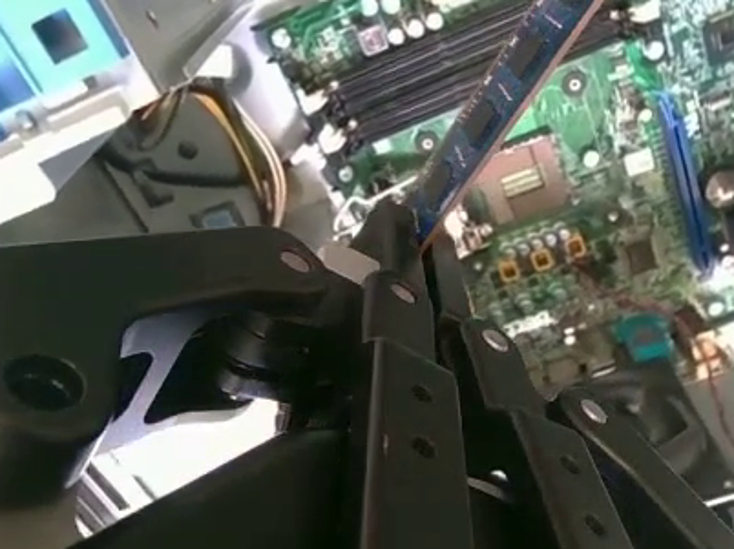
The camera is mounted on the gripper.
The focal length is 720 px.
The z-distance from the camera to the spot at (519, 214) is 37.3 cm.
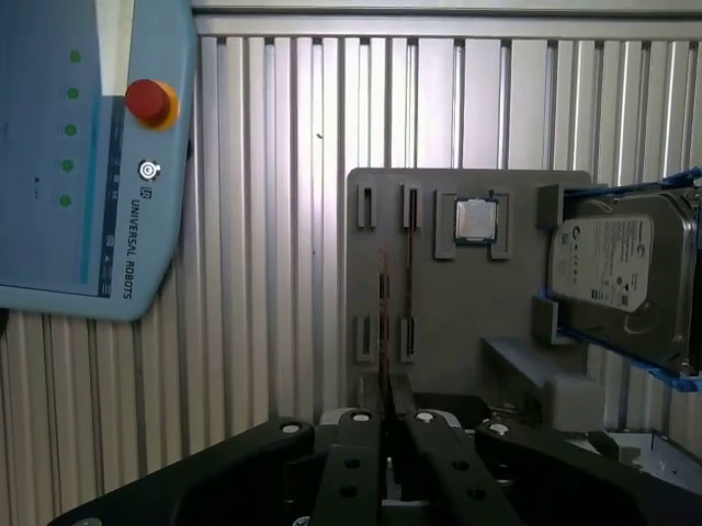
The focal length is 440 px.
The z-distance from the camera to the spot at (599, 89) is 36.2 cm.
